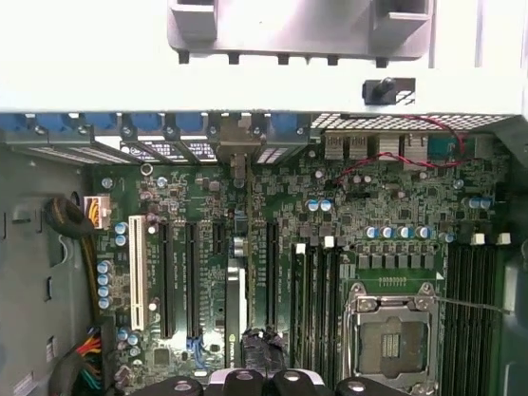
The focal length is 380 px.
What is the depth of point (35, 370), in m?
0.215
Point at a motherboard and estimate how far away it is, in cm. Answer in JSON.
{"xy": [316, 255], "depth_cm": 28.9}
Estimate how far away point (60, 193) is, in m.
0.244
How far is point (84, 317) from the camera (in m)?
0.279
